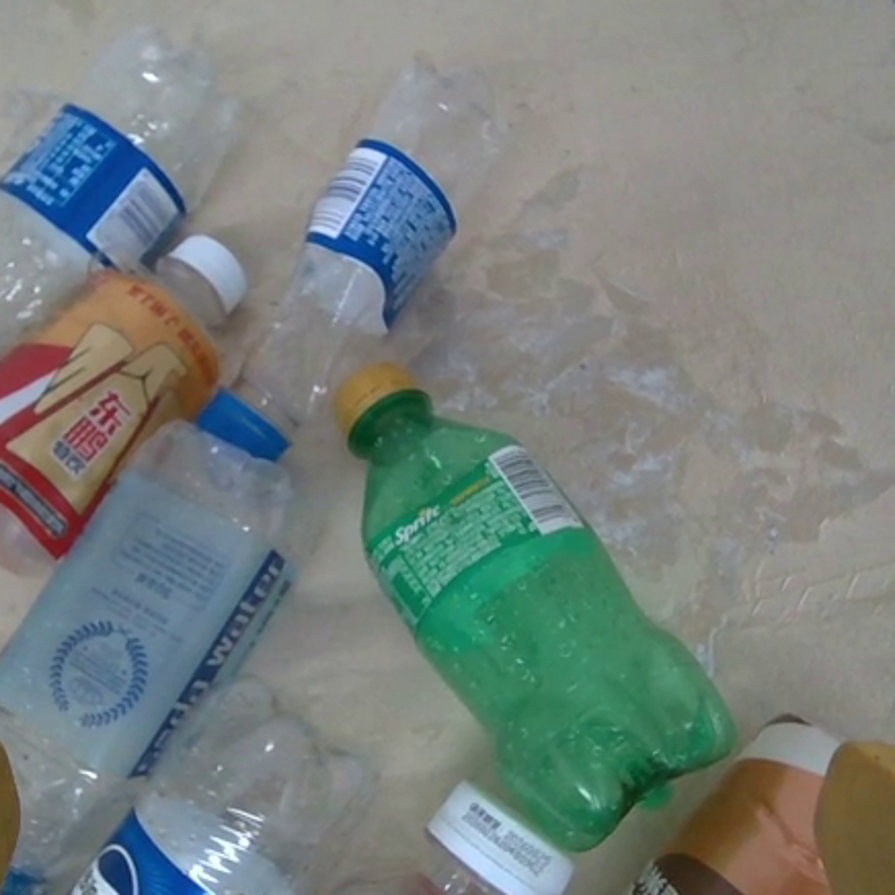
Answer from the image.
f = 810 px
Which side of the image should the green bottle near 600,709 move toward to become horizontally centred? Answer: Left.
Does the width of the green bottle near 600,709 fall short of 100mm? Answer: Yes.
